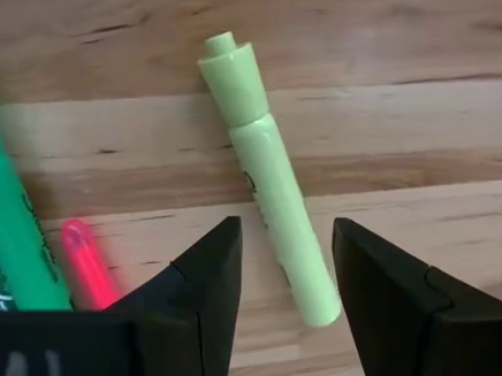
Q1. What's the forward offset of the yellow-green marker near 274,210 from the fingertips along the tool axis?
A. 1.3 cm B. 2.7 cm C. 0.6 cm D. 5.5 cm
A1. B. 2.7 cm

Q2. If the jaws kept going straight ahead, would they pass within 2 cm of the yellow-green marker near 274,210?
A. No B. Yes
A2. B. Yes

